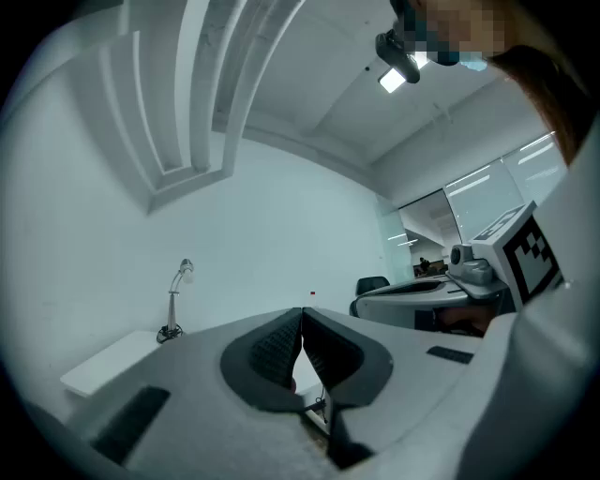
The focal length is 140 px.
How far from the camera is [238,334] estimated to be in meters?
0.066

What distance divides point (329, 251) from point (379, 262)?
0.827m

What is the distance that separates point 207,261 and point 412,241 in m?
5.178

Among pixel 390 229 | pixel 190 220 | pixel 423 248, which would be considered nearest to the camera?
pixel 190 220

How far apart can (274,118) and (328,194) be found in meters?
1.395

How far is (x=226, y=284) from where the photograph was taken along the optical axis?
2.601ft

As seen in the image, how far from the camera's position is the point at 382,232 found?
6.121 feet

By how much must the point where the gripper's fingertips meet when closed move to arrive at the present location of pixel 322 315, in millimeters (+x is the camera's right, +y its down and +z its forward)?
(7, 0, -19)

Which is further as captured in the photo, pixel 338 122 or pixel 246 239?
pixel 338 122

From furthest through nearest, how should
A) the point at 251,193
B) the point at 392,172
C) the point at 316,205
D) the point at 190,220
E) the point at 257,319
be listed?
1. the point at 392,172
2. the point at 316,205
3. the point at 251,193
4. the point at 190,220
5. the point at 257,319

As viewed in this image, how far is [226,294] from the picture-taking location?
775 mm

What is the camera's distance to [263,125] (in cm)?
149.5

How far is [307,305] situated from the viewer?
40.19 inches

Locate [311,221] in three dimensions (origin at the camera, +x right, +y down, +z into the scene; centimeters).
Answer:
(9.7, -16.0, 126.0)

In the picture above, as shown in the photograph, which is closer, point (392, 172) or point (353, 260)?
point (353, 260)

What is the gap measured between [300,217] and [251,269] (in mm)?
598

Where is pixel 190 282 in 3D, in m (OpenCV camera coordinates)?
(-0.446, 0.175, 0.476)

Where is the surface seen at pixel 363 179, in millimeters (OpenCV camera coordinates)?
(1100, -1061, 2275)

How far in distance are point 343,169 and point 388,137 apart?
3.897 feet

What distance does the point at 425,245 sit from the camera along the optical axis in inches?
166.99

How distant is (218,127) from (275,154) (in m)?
0.645

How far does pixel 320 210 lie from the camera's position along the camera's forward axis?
4.437ft

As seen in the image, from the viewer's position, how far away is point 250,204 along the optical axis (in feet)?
3.332

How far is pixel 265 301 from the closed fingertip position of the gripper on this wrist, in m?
0.884

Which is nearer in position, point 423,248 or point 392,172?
point 392,172

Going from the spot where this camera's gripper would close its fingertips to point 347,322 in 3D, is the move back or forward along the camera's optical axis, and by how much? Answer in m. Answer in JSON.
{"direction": "back", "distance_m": 0.031}

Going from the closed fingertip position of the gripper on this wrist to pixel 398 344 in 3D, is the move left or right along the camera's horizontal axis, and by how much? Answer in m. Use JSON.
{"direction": "right", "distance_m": 0.040}
